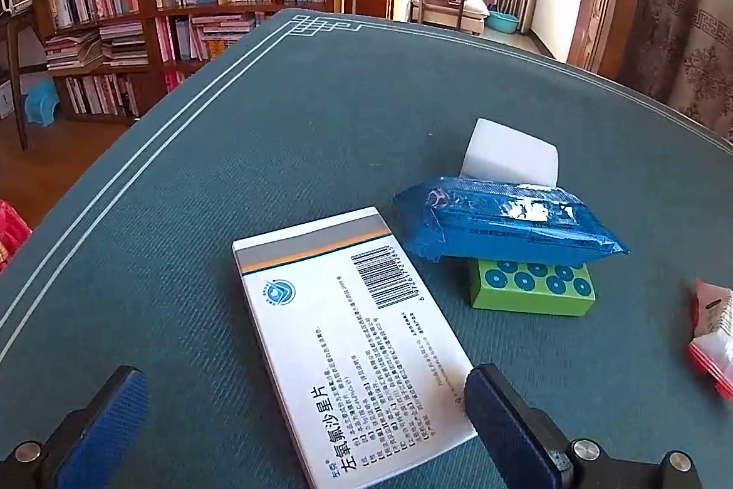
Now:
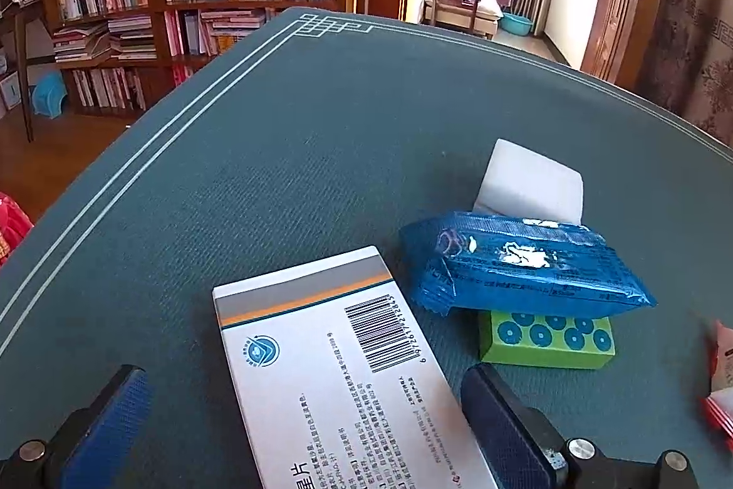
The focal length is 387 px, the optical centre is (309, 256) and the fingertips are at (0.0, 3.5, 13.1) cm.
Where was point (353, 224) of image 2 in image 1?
[353, 191]
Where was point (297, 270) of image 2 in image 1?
[307, 226]
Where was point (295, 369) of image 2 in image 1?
[310, 306]
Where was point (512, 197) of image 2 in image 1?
[493, 166]
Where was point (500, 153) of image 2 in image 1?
[481, 130]
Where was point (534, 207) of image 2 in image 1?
[513, 173]
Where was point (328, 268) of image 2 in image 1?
[334, 224]
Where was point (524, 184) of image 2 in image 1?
[504, 155]
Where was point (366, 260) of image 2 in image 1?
[367, 218]
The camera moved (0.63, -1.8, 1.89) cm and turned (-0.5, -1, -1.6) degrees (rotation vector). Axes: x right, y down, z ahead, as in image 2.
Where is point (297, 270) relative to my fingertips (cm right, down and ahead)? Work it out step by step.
Match in image 1: (307, 226)
Lens distortion: small
Without the rotation = (307, 226) rotated by (0.5, 1, 1.6) degrees = (315, 223)
Shift in y = 223 - 270 = -47 px
Pixels from centre = 223 - 256 = -33 px
Depth = (focal length · move down - pixels from centre · move ahead) / shift = (387 · (-1.8) - (-33) · 1.89) / (-47) = (-696.6 - (-62.37)) / (-47) = -634.23 / (-47) = 13.5 cm
Right of the camera = (x - centre x) · depth / focal length = (297 - 309) · 13.5 / 387 = -0.4 cm
Down from the camera = (y - centre y) · depth / focal length = (270 - 256) · 13.5 / 387 = 0.5 cm
Offset = (right, down, depth) - fingertips = (-0.4, 0.5, 13.5) - (0.0, 3.5, 13.1) = (-0.4, -3.0, 0.4) cm
Between the fingers? no
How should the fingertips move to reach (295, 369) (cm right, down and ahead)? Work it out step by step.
Match in image 1: (310, 306)
Lens distortion: small
Without the rotation = (310, 306) rotated by (0.5, 1, 1.6) degrees = (315, 303)
Shift in y = 303 - 369 = -66 px
Pixels from centre = 303 - 256 = 47 px
Depth = (focal length · move down - pixels from centre · move ahead) / shift = (387 · (-1.8) - 47 · 1.89) / (-66) = (-696.6 - 88.83) / (-66) = -785.43 / (-66) = 11.9 cm
Right of the camera = (x - centre x) · depth / focal length = (295 - 309) · 11.9 / 387 = -0.4 cm
Down from the camera = (y - centre y) · depth / focal length = (369 - 256) · 11.9 / 387 = 3.5 cm
Offset = (right, down, depth) - fingertips = (-0.4, 3.5, 11.9) - (0.0, 3.5, 13.1) = (-0.4, 0.0, -1.2) cm
Between the fingers? yes
